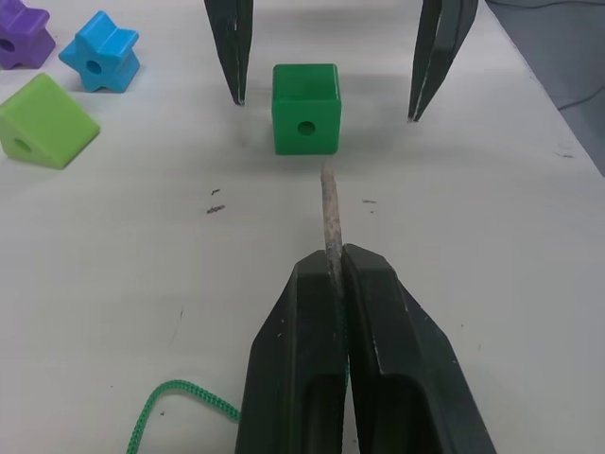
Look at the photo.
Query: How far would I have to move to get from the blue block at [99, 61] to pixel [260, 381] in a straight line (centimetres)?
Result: Approximately 19.4 cm
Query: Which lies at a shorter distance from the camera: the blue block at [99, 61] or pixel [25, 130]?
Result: Pixel [25, 130]
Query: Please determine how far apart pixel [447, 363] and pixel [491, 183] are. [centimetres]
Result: Approximately 11.8 cm
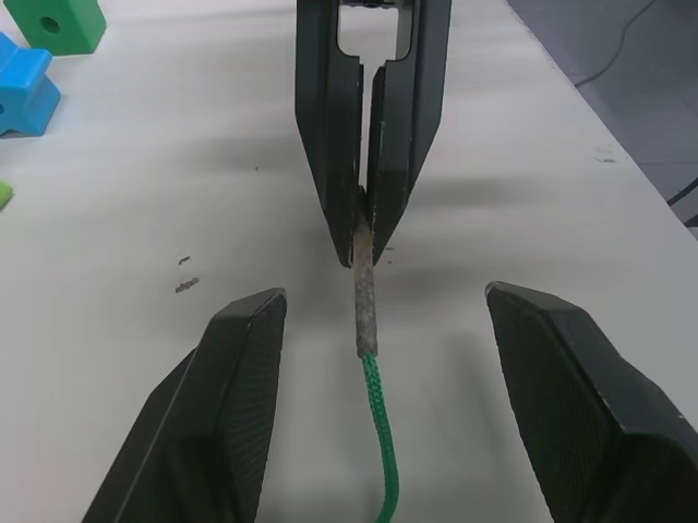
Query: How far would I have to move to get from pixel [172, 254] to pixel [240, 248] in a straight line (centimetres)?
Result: Approximately 2.2 cm
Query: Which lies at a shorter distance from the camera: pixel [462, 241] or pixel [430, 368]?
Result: Pixel [430, 368]
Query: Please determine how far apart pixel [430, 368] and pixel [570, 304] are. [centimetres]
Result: Approximately 4.6 cm
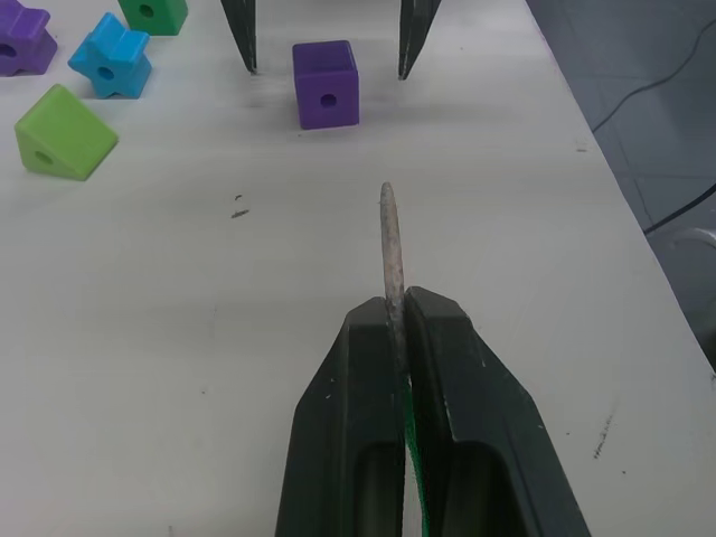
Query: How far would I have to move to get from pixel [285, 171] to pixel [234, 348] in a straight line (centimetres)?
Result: Approximately 8.6 cm
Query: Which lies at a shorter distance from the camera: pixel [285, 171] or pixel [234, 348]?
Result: Pixel [234, 348]
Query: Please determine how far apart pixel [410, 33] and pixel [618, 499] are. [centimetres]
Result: Approximately 19.0 cm
